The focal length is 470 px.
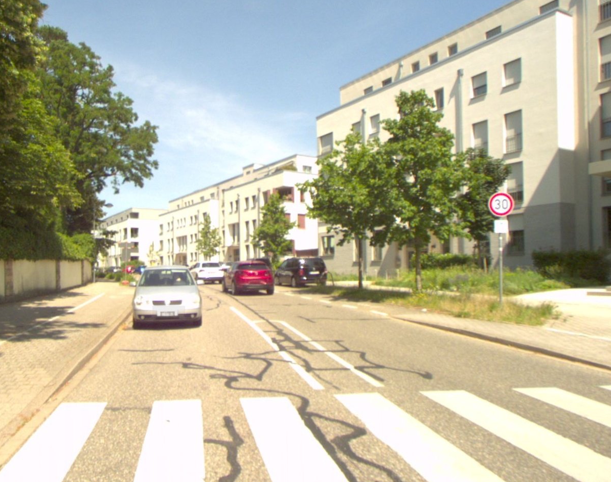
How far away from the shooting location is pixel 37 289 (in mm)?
16510

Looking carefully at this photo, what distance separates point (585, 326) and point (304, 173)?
141 feet

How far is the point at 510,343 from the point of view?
30.2 feet

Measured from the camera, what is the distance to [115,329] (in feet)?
33.2

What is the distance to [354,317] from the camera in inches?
517

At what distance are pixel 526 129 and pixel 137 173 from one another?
23.7 metres

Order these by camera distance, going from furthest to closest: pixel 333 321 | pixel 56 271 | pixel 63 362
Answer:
pixel 56 271 > pixel 333 321 > pixel 63 362

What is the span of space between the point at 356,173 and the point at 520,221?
13634mm

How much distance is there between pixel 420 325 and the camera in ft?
38.2

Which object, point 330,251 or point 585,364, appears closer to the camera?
point 585,364

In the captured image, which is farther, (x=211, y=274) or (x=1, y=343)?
(x=211, y=274)

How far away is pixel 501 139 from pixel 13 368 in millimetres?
29455

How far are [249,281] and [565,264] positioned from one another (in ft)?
45.5

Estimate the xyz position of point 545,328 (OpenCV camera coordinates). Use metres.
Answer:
(4.60, 1.83, 10.91)

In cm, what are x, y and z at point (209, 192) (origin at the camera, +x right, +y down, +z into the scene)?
(-1519, -745, 6984)

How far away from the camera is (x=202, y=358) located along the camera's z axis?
7699mm

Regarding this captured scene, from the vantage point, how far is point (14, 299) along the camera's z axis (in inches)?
553

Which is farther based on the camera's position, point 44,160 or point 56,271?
point 56,271

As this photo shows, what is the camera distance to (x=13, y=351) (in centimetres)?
704

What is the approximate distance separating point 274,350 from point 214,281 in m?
22.7

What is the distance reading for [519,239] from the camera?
29.7 m

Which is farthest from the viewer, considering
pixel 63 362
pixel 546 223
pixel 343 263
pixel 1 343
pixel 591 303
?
pixel 343 263

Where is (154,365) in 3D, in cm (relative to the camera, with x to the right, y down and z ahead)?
(-248, 201, 710)
